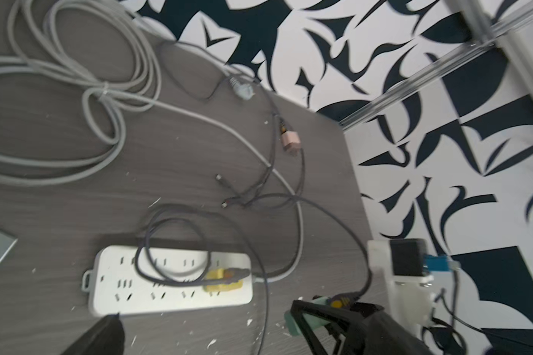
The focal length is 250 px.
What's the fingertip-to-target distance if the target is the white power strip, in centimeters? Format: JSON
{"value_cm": 26.1}
